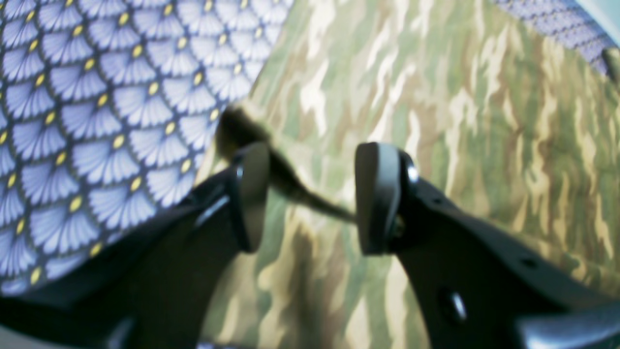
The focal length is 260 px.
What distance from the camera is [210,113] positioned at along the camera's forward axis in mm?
174

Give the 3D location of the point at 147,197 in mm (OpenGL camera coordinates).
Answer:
(-97, -12, -151)

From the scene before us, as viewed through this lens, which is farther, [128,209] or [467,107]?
[467,107]

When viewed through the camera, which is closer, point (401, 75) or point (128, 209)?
point (128, 209)

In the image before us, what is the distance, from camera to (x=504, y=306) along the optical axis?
0.054m

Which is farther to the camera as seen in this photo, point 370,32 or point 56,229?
point 370,32

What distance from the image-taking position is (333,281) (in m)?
0.163

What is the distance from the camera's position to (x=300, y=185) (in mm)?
176

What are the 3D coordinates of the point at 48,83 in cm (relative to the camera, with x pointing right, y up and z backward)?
(-15.7, 5.5, -15.2)

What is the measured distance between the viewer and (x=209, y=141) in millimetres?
169

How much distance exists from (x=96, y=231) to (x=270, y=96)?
13.0 centimetres

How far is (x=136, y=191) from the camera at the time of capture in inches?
5.93

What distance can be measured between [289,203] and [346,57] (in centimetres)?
12.8

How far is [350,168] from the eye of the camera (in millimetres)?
181

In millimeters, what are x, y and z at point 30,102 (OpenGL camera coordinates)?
(-162, 43, -147)

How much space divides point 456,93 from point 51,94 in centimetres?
29.2

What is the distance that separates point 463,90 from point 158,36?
0.811 feet

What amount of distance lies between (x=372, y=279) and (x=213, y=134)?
0.456 feet

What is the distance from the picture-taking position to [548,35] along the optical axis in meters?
0.303

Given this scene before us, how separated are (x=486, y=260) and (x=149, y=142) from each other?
0.175 meters

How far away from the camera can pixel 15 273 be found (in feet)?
0.416
